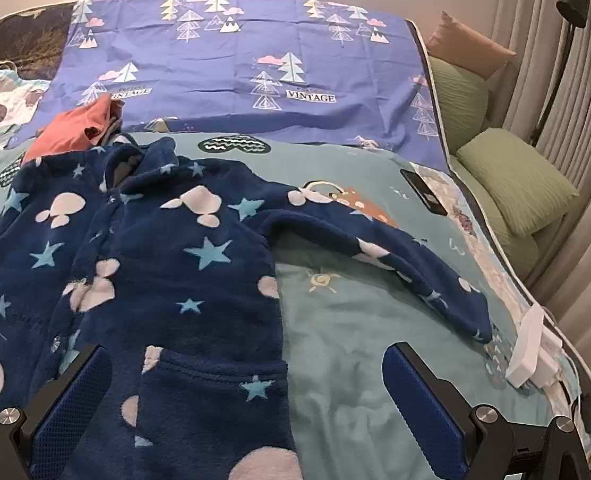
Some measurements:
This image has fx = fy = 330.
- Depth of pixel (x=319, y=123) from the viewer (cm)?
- About 96.3 cm.
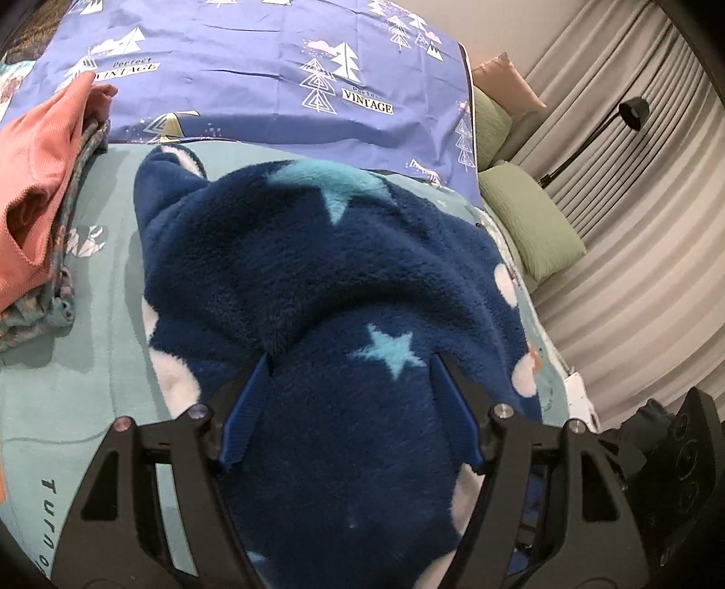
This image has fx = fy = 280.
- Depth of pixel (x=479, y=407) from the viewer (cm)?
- About 7.4 cm.
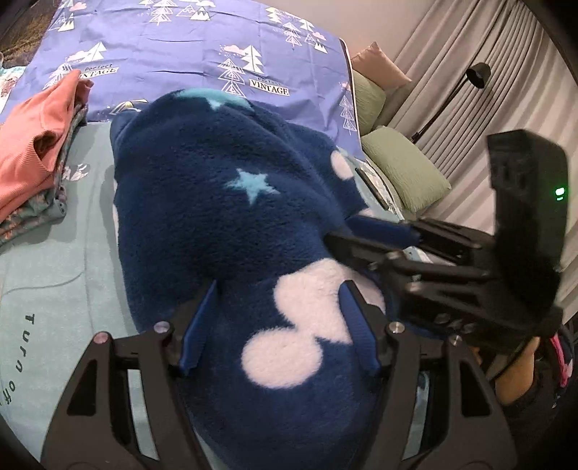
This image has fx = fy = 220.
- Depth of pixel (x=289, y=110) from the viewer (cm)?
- About 67.9 cm.
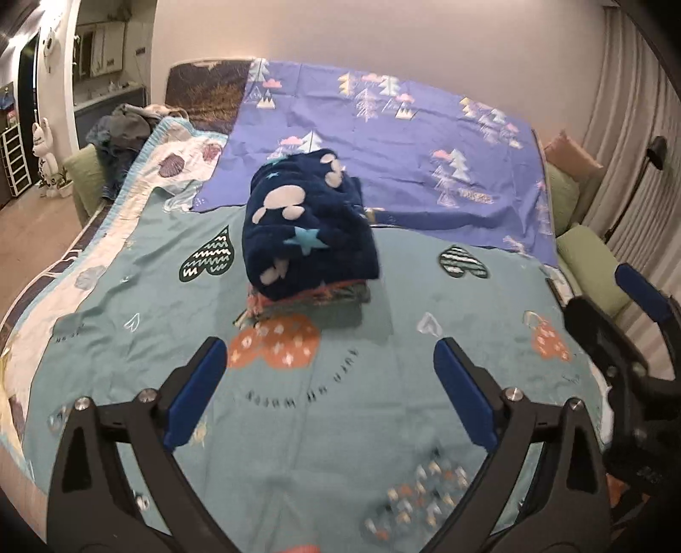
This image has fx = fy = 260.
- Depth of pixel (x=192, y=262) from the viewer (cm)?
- About 52.5 cm.
